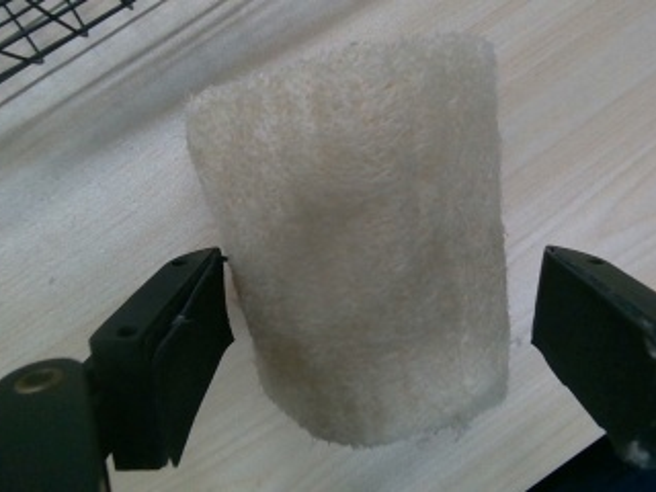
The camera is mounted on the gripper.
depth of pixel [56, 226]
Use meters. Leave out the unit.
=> 0.126
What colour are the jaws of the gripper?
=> Black
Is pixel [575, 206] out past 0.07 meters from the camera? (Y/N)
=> Y.
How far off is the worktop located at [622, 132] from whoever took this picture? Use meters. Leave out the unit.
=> 0.145
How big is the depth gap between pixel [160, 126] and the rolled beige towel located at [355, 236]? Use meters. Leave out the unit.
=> 0.061
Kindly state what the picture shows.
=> The picture shows a beige, fibrous, roughly rectangular object on a pale wood-grain surface between the two black jaws of a gripper.
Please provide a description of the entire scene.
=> A beige, fibrous object resembling a loofah pad lies on a light surface with a wood-grain pattern. The dark jaws of a gripper are visible on either side of it. Part of a black wire grid appears in the upper left corner.
